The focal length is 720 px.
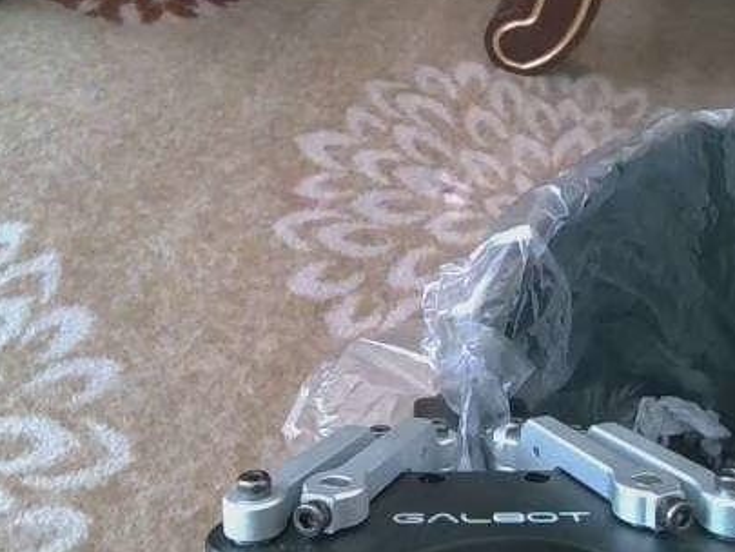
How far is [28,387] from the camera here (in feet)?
1.552

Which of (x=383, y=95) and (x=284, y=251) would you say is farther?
(x=383, y=95)

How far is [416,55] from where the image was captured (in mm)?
711

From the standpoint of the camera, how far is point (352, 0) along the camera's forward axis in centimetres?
75.2

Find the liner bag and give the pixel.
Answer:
(474,327)

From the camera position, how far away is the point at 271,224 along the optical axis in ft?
1.865

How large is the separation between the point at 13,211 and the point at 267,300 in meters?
0.202

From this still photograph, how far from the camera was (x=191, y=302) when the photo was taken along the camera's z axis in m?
0.521

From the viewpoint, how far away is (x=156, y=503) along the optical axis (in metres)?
0.438

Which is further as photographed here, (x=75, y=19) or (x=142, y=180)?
(x=75, y=19)

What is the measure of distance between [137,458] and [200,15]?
0.450 m

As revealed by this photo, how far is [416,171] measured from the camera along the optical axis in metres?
0.618

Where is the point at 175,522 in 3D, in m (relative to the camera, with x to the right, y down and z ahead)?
(-0.111, 0.143, 0.434)

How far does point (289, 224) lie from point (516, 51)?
30.5 centimetres

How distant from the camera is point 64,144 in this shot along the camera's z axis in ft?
1.951

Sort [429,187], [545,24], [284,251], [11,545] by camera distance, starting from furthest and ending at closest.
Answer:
[545,24] > [429,187] > [284,251] > [11,545]

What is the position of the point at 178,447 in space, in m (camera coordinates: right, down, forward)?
(-0.116, 0.106, 0.459)
